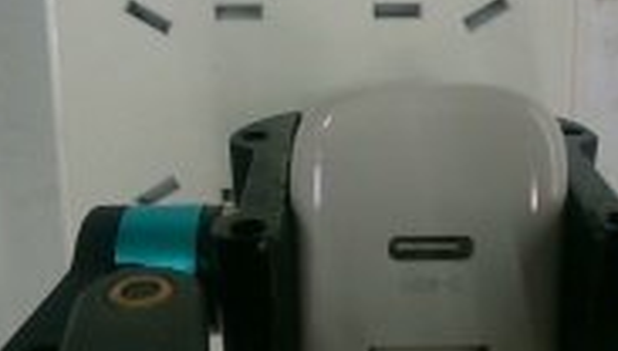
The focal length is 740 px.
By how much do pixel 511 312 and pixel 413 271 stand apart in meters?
0.01

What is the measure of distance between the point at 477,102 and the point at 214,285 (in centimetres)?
3.9

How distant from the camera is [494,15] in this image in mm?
118

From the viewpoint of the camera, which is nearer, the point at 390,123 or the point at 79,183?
the point at 390,123

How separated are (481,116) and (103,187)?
6.5cm

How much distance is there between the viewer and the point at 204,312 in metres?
0.07

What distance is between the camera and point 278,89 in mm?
120

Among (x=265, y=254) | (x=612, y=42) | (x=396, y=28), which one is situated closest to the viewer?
(x=265, y=254)

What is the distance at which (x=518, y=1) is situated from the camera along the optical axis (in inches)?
4.62

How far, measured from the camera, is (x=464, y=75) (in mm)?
119

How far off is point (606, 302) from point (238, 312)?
4.2 centimetres

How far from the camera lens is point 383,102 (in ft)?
0.30

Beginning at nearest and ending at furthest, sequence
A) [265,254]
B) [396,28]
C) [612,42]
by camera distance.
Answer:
[265,254] → [396,28] → [612,42]

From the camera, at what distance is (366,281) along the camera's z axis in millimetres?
90

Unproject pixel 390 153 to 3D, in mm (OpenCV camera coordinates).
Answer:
(10, -3, 90)

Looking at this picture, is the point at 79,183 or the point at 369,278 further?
the point at 79,183

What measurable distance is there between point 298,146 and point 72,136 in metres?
0.05

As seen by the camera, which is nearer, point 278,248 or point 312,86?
point 278,248

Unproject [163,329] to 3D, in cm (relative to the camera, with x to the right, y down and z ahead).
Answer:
(-1.4, 1.5, 6.9)

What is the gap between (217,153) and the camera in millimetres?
121

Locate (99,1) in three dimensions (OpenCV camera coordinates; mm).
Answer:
(-33, -27, 119)

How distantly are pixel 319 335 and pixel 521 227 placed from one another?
29 millimetres

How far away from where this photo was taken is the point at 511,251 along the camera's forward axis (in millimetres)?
89
